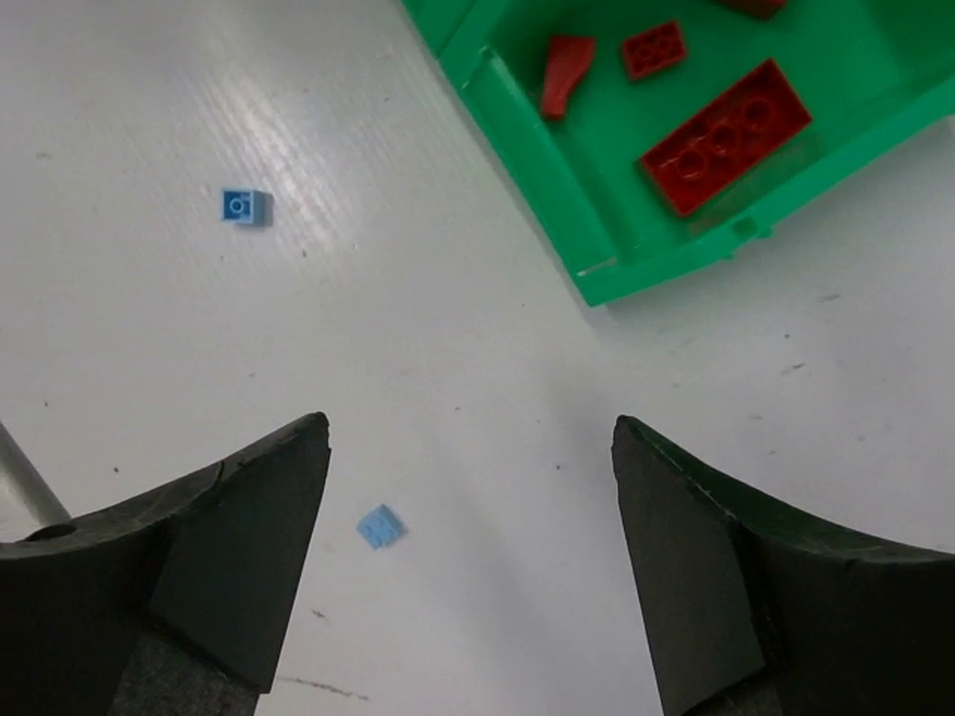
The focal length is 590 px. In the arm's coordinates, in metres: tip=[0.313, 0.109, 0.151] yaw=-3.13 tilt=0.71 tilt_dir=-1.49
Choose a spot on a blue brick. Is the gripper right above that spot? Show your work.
Blue brick: pixel (379, 525)
Where the gripper would land: (498, 345)
Gap right in the image ≈ -0.060 m
Gap up in the image ≈ -0.093 m
Image right, in the arm's axes = (cos(yaw), sin(yaw)) = (cos(-3.13), sin(-3.13)) = (-1.000, -0.012)
Image up, in the arm's axes = (-sin(yaw), cos(yaw)) = (0.012, -1.000)
Move = gap right × image right + gap up × image up = -0.060 × (-1.000, -0.012) + (-0.093) × (0.012, -1.000) = (0.059, 0.094) m
New position = tip + move = (0.313, 0.109) + (0.059, 0.094) = (0.372, 0.203) m
Distance to move = √(0.059² + 0.094²) = 0.111 m
Lined up (within 0.02 m)? 0.111 ≥ 0.02, so no
